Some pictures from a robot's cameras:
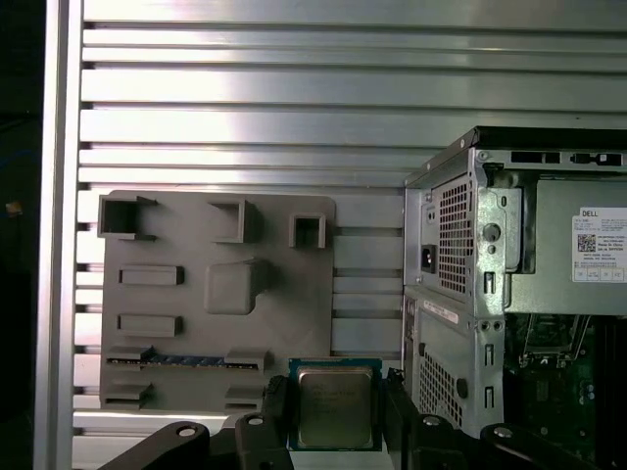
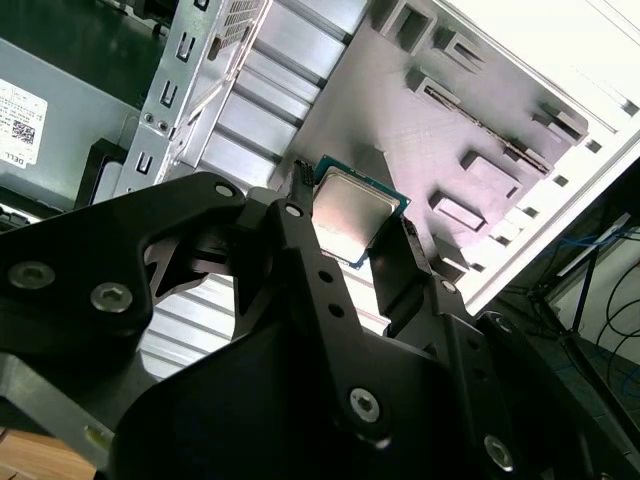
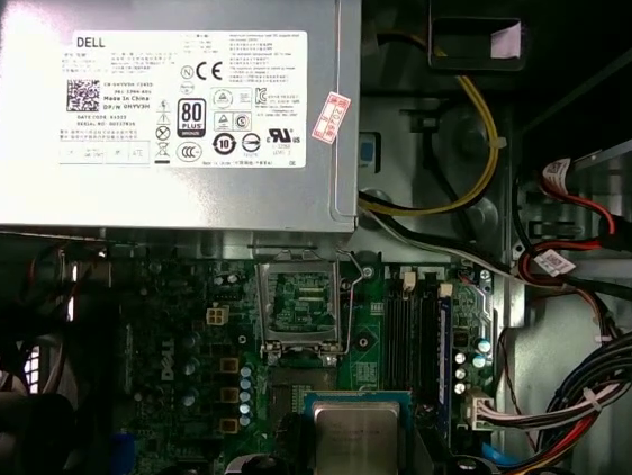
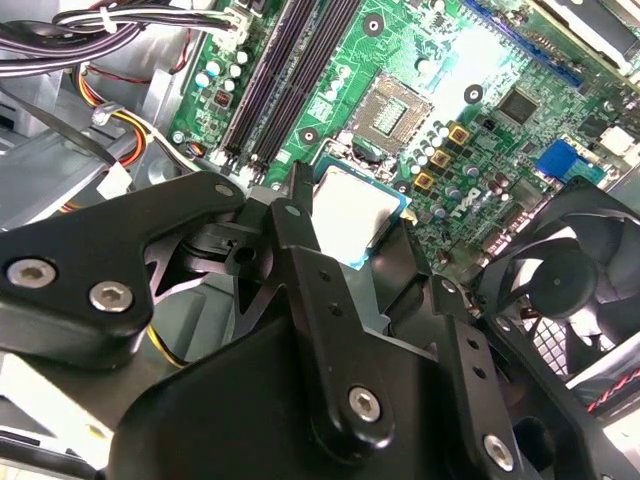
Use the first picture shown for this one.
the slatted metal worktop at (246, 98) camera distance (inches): 14.9
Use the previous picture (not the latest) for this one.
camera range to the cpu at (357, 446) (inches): 5.8
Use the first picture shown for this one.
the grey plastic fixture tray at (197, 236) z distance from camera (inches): 14.6
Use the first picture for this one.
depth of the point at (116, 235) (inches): 13.1
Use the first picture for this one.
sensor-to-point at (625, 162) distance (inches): 8.2
